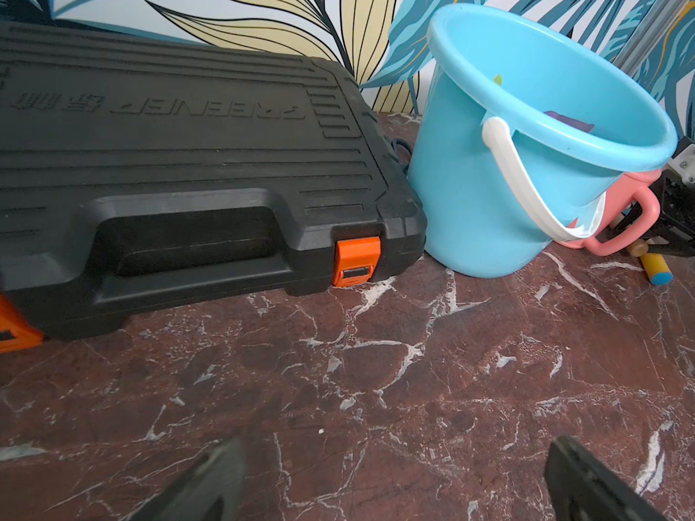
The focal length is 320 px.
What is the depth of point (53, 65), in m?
0.260
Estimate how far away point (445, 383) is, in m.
0.282
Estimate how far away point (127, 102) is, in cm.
25.9
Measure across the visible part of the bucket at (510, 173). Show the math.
Real size: about 18.5 cm
Edge pixels: (419, 133), (660, 166)
Apparent size = sqrt((660 - 419)^2 + (166 - 133)^2) = 243 px
